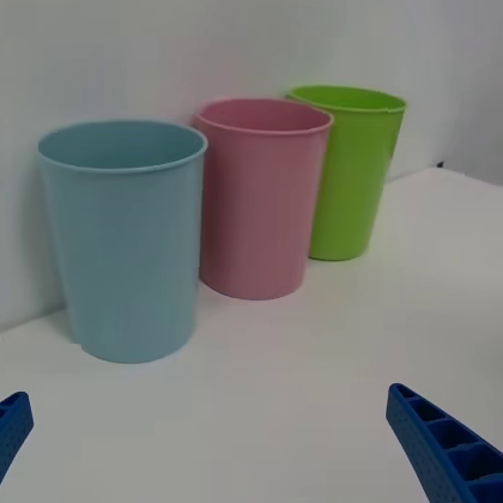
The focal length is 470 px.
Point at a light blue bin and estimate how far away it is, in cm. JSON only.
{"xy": [125, 220], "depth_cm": 41.7}
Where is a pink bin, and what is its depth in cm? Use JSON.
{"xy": [262, 175], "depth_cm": 52.2}
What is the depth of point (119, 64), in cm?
50.8
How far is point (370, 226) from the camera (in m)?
0.70
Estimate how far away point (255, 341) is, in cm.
54.3
